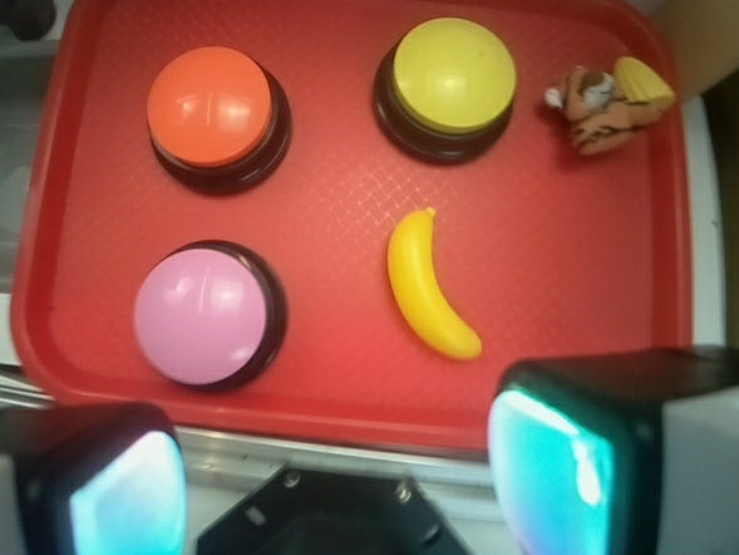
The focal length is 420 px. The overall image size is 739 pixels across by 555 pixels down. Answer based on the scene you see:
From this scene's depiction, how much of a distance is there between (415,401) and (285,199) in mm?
141

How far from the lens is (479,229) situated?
0.253m

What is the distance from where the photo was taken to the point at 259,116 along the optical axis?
217mm

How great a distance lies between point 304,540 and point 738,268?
0.319 metres

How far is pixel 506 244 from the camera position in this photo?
253 millimetres

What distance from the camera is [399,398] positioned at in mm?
238

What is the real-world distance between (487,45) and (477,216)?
0.313 feet

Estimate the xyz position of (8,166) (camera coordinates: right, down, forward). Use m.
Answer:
(-0.240, -0.074, 0.244)

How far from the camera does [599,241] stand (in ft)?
0.848

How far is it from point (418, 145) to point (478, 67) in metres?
0.052

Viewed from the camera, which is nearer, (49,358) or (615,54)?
(49,358)

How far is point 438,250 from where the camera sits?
0.817 feet

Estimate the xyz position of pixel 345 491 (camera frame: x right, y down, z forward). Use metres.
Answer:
(-0.012, 0.114, 0.218)

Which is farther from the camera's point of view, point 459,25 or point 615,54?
point 615,54

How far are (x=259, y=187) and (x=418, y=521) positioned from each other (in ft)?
0.679

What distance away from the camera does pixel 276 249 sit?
241mm

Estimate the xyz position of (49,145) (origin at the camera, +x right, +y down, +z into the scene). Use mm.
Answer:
(-193, -81, 227)

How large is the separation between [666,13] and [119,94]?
14.16 inches

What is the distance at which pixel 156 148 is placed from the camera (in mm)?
223

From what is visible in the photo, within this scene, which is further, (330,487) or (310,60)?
(310,60)

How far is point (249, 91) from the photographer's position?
21.6cm
